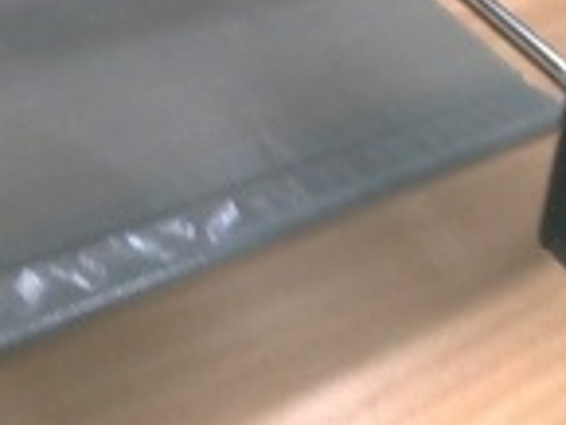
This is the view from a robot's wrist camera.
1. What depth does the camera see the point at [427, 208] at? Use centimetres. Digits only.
38.5
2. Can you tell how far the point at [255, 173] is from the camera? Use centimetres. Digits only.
36.1
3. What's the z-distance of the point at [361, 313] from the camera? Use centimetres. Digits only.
33.7
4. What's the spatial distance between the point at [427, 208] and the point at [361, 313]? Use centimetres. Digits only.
7.0
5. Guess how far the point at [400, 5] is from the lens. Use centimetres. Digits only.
47.4
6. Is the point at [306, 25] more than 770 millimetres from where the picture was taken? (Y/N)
N
